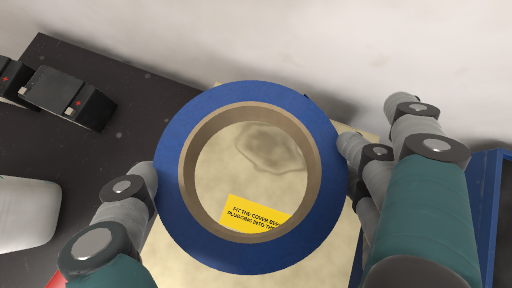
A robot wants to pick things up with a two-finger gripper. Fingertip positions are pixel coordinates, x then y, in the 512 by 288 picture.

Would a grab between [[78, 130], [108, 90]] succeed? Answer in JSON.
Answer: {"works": false, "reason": "off_balance"}

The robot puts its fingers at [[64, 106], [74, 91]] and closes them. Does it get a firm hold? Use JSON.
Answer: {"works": false, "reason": "too_narrow"}

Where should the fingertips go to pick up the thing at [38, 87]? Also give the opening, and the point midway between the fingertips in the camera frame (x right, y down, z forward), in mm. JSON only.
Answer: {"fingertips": [[52, 118], [80, 78]], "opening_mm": 90, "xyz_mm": [-351, -86, 437]}

